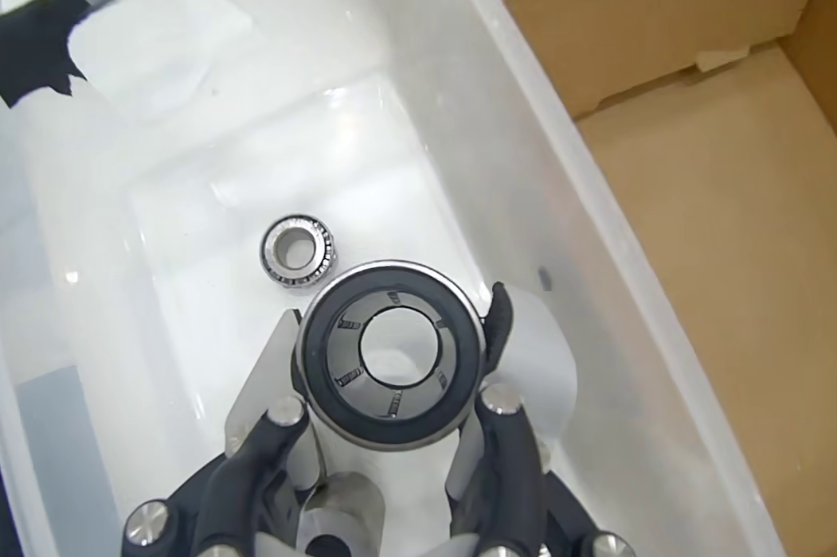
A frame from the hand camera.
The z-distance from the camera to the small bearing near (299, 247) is 0.197 m.
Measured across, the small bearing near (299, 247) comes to 0.037 m.
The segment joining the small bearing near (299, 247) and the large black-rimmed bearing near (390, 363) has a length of 0.076 m.
